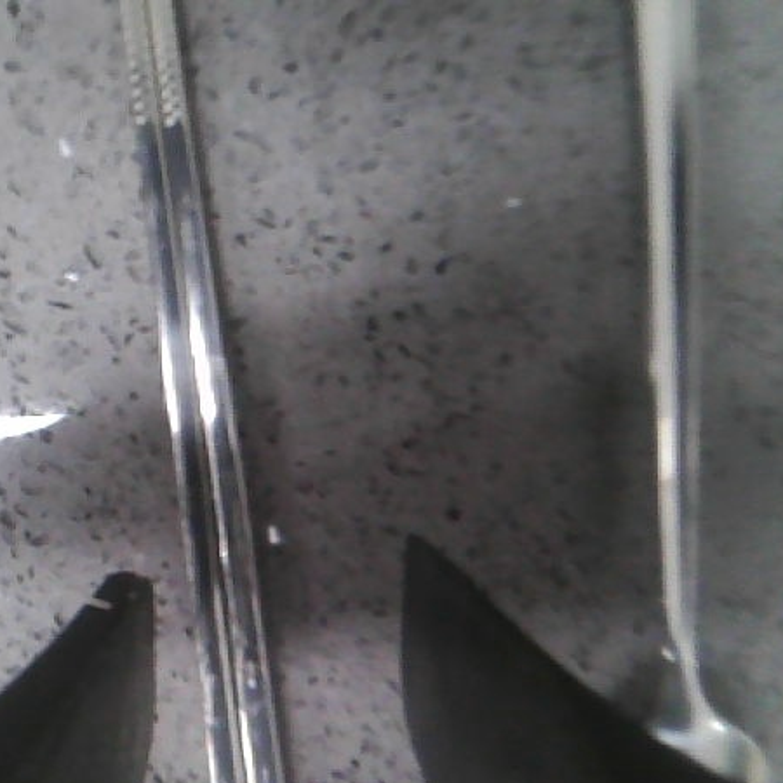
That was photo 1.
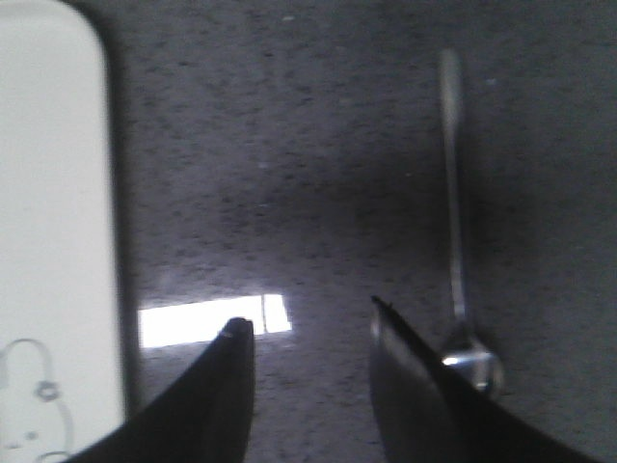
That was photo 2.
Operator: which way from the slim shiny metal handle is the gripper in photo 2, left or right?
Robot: Left.
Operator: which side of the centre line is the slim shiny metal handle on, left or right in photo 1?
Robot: Left.
